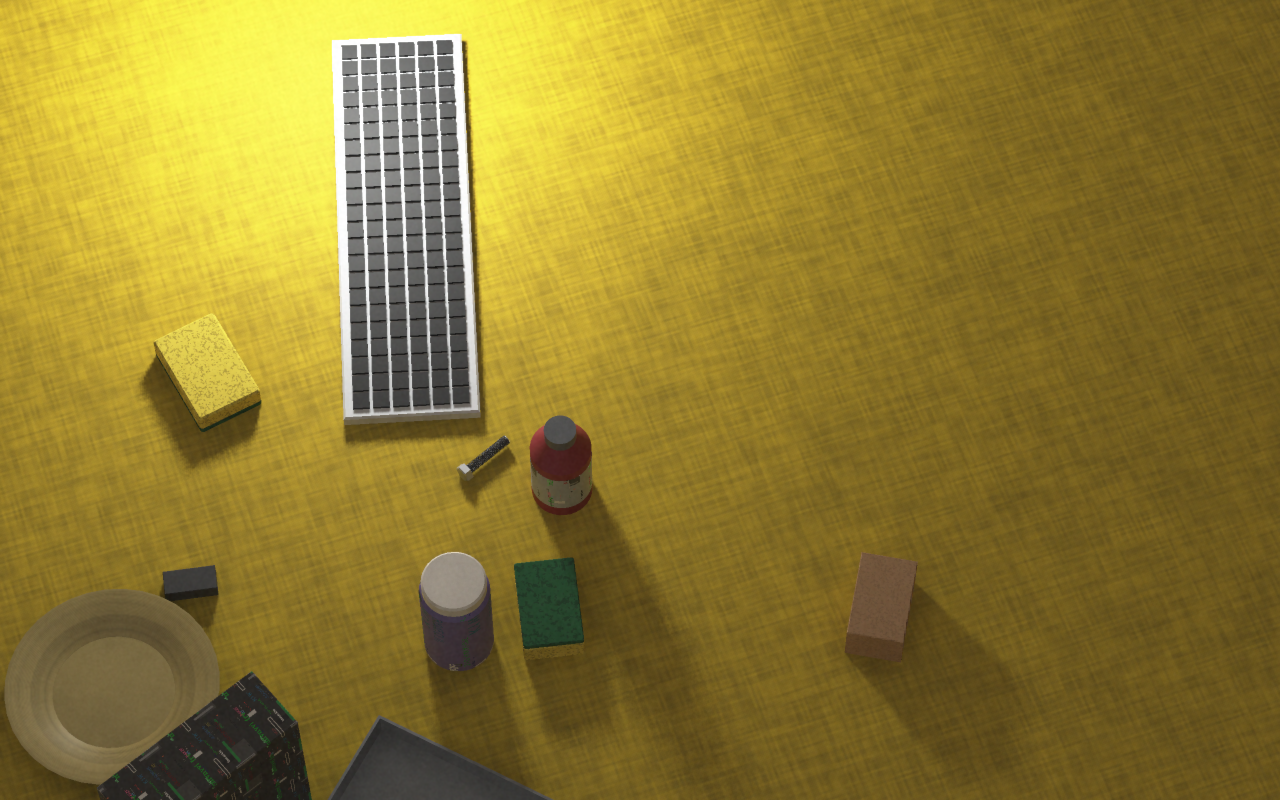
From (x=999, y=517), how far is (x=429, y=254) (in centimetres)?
61.0

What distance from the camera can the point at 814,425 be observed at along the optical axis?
3780mm

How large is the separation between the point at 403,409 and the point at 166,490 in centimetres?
23.7

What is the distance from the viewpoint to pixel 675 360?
3814mm

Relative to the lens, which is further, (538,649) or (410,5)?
(410,5)

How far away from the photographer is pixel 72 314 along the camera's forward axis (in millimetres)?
3838

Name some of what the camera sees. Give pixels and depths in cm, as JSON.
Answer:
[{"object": "box", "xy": [881, 607], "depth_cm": 363.9}, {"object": "block", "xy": [190, 583], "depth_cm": 368.1}]

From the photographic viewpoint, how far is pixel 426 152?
391.1 centimetres

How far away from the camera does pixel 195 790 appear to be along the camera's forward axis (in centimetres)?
337.6

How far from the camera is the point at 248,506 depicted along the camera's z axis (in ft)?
12.263

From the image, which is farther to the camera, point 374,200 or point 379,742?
point 374,200

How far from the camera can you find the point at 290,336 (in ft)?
12.555

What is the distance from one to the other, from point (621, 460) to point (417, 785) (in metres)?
0.383

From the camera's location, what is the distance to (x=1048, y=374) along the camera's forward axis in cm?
380.7

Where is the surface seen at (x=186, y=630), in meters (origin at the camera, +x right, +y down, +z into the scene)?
(-0.419, 0.213, 3.659)

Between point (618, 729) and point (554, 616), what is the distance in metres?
0.120

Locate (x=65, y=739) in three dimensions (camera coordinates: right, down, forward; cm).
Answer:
(-52.4, 31.0, 361.5)
